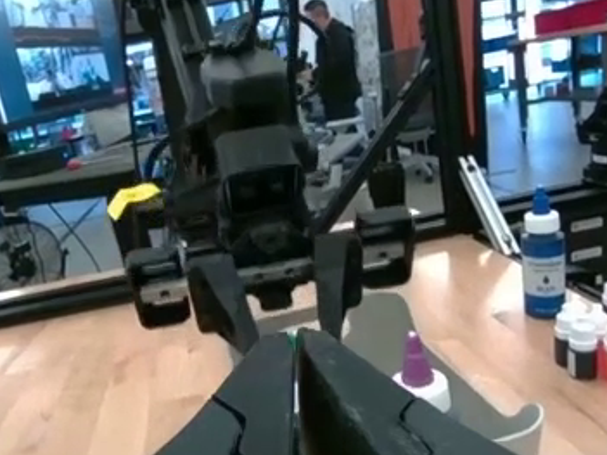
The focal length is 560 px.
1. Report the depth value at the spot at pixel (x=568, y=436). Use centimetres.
37.9 cm.
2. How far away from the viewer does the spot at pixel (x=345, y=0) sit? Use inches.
175.9 in.
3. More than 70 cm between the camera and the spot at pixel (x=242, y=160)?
No.
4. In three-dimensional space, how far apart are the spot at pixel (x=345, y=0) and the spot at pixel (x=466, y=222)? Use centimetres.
406.0 cm.
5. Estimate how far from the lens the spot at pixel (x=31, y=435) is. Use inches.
18.0 in.
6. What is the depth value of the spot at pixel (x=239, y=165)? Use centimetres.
32.8 cm.
